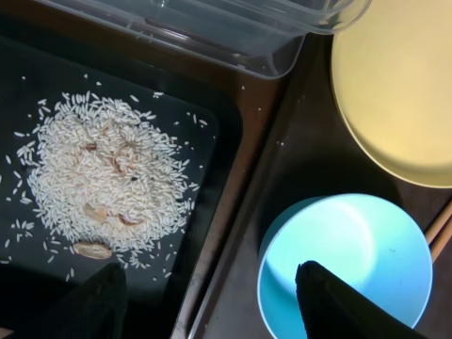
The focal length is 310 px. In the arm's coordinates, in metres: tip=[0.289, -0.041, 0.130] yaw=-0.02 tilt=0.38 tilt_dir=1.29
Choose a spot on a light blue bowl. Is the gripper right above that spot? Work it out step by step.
Light blue bowl: pixel (348, 231)
Where the gripper would land: (189, 197)
Offset right in the picture: about 0.127 m
Offset up in the picture: about -0.026 m
Picture right, in the arm's axes = (cos(yaw), sin(yaw)) = (cos(-0.02), sin(-0.02)) = (1.000, -0.020)
Picture up, in the arm's axes = (-sin(yaw), cos(yaw)) = (0.020, 1.000)
Move = offset right * picture right + offset up * picture up = 0.127 * (1.000, -0.020) + (-0.026) * (0.020, 1.000) = (0.126, -0.029) m
Target = tip + move = (0.289, -0.041) + (0.126, -0.029) = (0.415, -0.070) m
Length of the move = sqrt(0.126^2 + (-0.029)^2) = 0.129 m
Lined up (within 0.02 m)? 0.129 >= 0.02, so no
